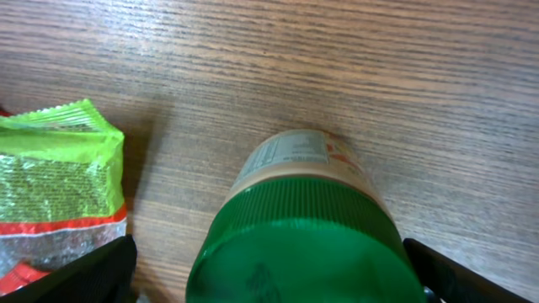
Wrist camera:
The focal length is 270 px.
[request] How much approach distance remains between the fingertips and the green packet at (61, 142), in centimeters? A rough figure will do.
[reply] 5
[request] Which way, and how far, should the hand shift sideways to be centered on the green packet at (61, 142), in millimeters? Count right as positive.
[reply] -99
